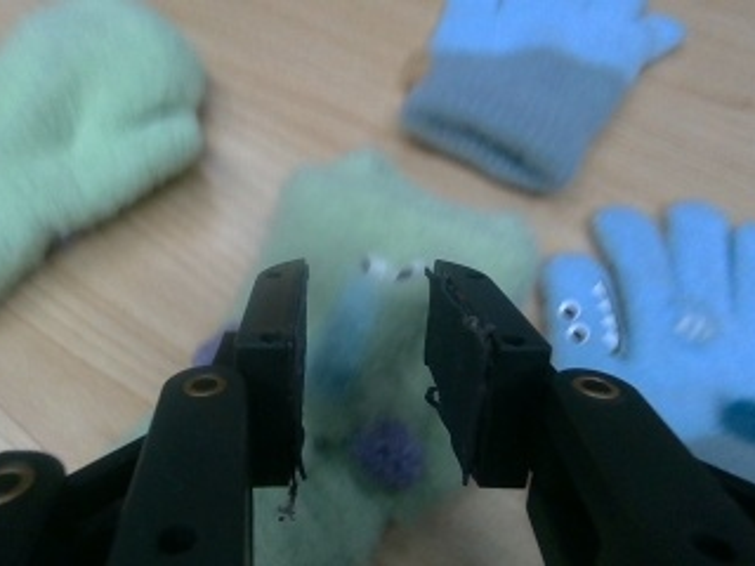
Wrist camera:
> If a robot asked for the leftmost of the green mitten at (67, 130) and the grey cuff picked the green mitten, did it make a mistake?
no
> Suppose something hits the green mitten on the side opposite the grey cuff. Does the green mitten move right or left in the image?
right
